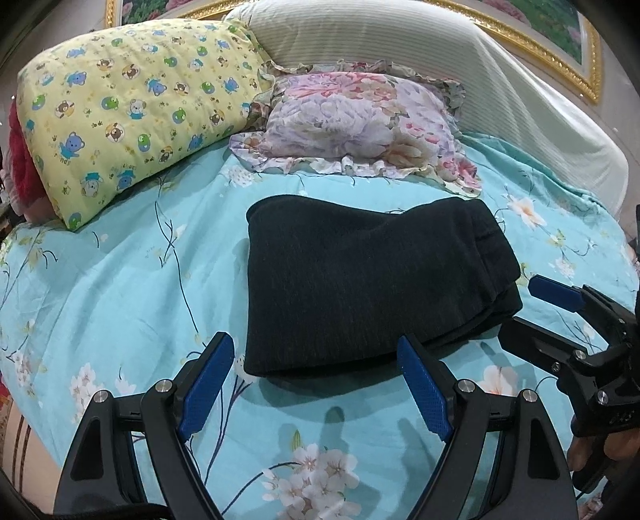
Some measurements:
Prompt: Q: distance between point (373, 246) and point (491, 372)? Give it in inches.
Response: My estimate is 6.3 in.

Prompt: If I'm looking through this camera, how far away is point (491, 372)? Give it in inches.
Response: 6.6 in, roughly.

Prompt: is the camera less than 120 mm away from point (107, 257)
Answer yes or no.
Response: no

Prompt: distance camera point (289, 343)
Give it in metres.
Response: About 0.134 m.

